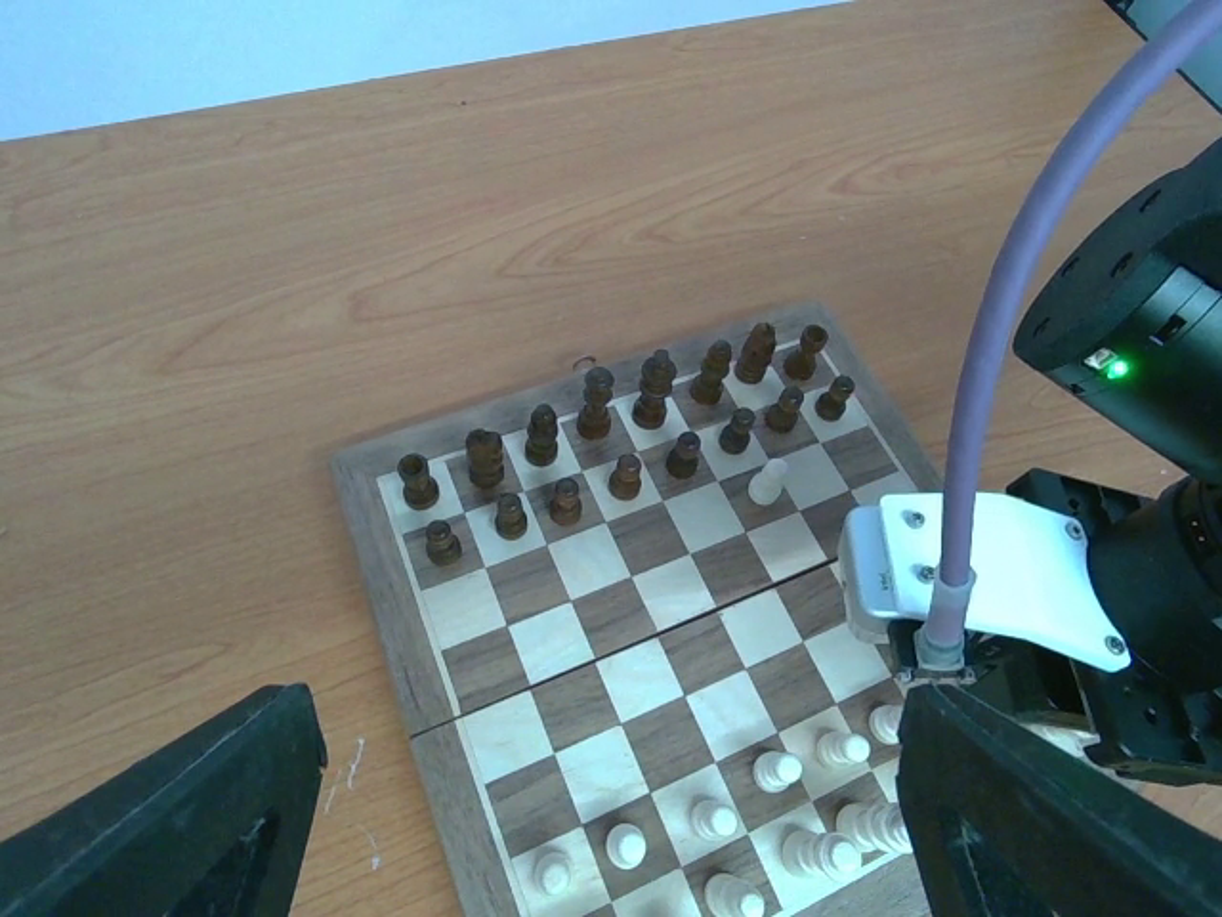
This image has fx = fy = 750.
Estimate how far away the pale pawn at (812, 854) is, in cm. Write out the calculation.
Actual size ≈ 3.0 cm
Edges: (783, 851), (859, 859)
Size in the image = sqrt((859 - 783)^2 + (859 - 851)^2) = 76 px
Depth = focal length * actual size / size in the image = 750 * 3.0 / 76 = 29.6 cm
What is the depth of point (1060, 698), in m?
0.239
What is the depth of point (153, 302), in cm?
42.7
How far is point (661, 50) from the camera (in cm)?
56.8
